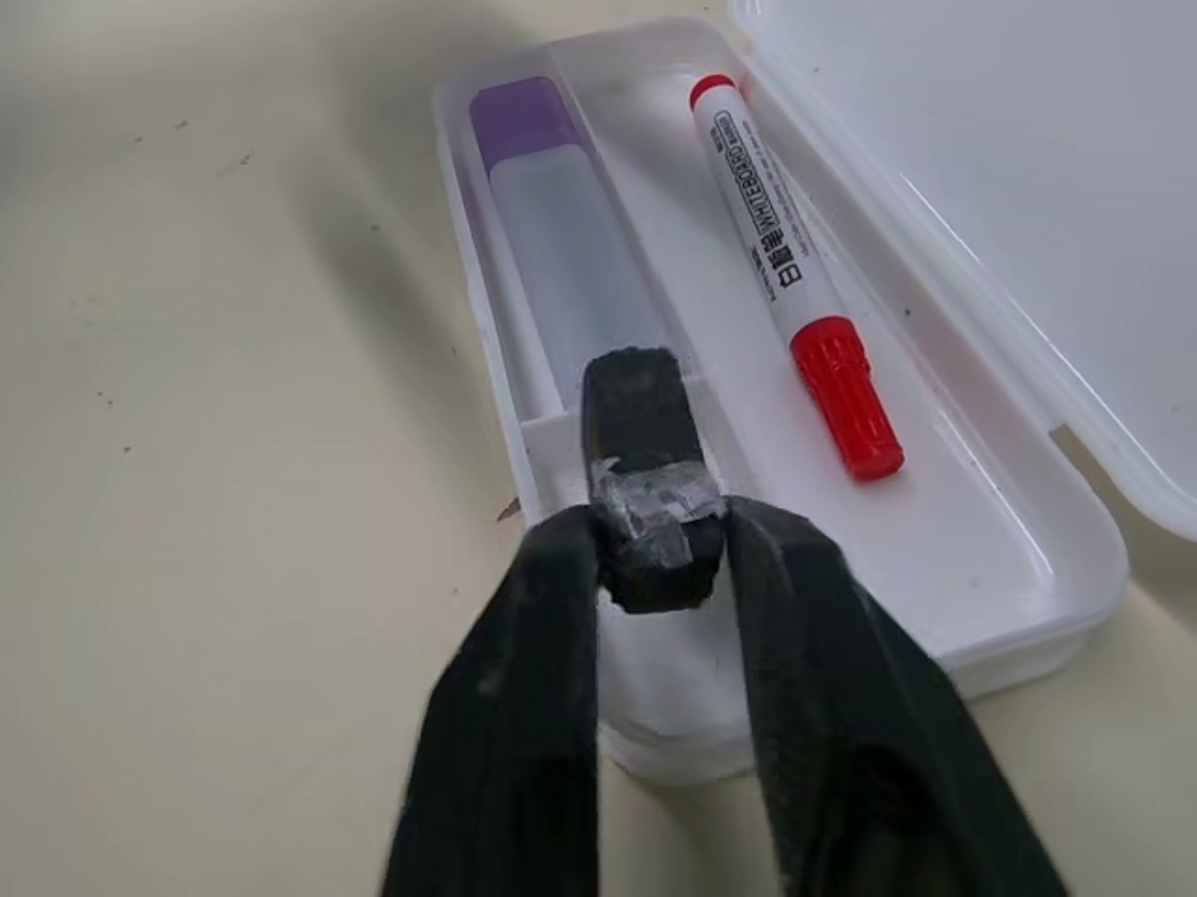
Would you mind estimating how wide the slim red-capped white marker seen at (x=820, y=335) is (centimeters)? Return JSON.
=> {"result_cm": 1.3}
